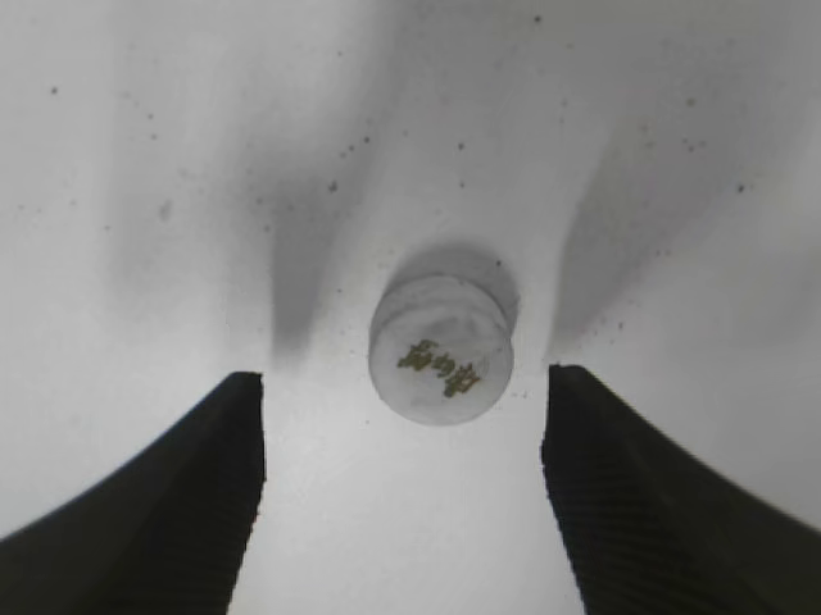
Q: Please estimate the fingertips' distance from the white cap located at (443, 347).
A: Around 0.6 in, I'd say.
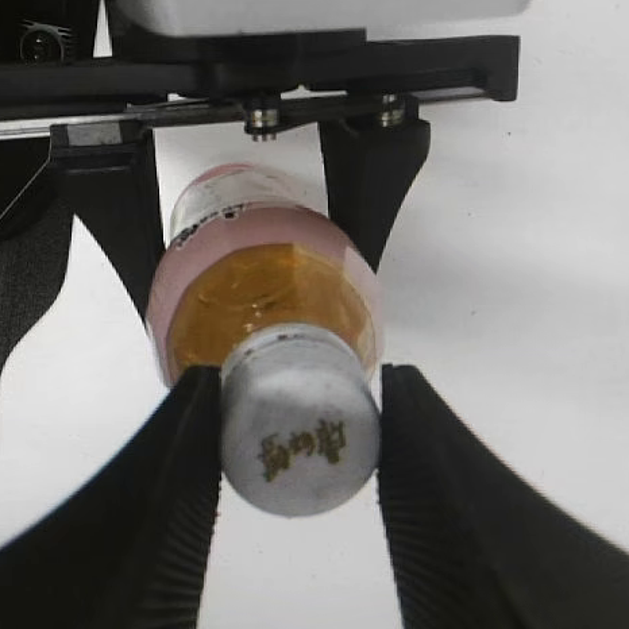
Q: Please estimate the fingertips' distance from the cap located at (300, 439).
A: Around 0.3 in, I'd say.
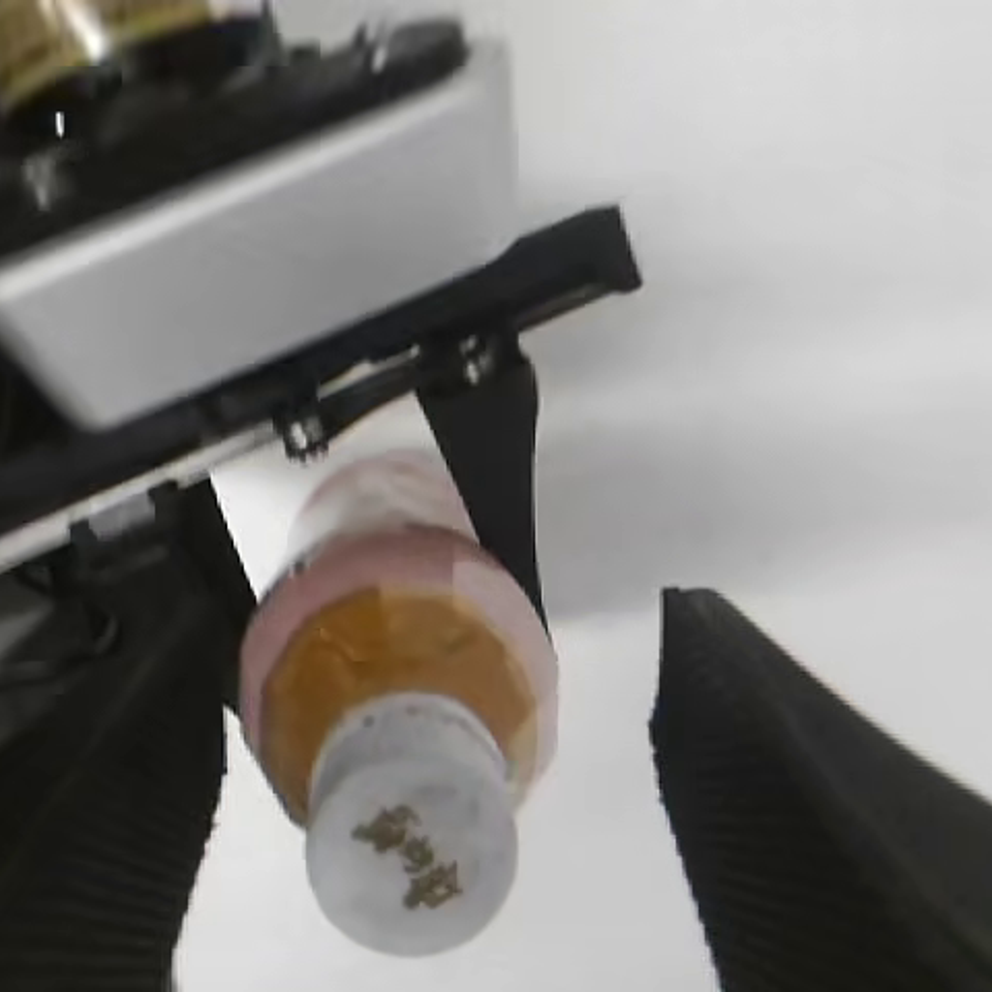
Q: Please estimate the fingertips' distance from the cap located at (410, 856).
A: Around 1.4 in, I'd say.
